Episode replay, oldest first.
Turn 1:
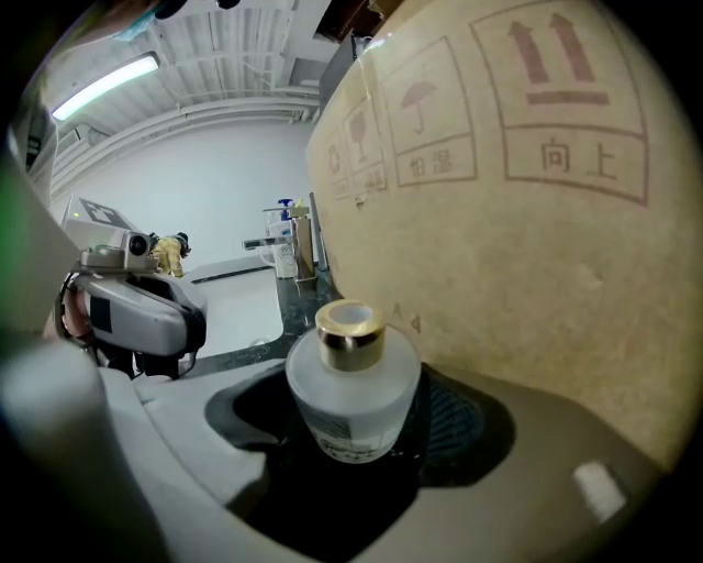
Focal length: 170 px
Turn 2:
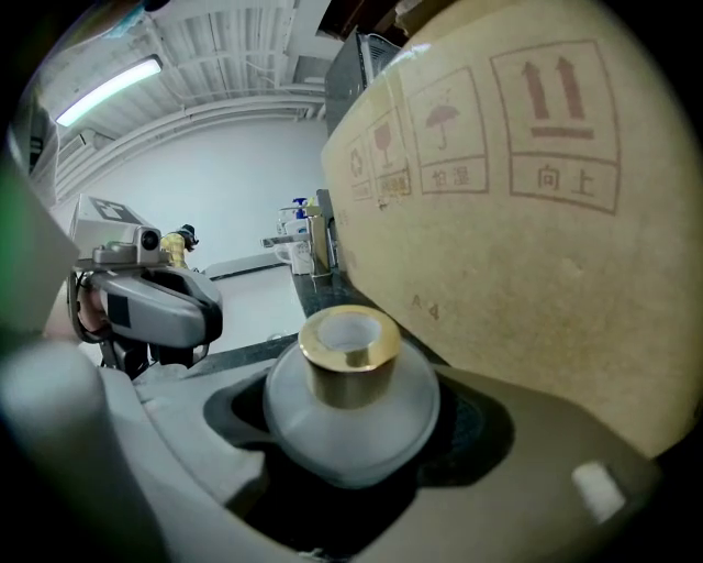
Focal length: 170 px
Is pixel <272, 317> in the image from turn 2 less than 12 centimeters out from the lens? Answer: no
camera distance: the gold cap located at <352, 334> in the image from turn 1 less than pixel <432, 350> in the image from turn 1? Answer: yes
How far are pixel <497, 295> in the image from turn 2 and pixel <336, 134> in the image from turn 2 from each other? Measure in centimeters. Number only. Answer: 25.9
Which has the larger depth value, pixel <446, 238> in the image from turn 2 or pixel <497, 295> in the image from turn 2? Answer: pixel <446, 238> in the image from turn 2
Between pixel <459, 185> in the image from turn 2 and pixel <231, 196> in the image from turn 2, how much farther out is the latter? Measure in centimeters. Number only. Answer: 168.6
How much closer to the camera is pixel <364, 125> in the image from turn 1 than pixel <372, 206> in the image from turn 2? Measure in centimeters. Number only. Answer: 8.2
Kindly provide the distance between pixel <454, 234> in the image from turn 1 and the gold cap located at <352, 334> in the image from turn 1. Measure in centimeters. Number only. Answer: 6.8
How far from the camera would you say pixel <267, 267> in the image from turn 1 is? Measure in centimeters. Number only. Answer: 58.0
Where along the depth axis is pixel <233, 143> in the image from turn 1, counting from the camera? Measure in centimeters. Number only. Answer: 133.7
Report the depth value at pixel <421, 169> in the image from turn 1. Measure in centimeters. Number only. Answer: 7.4
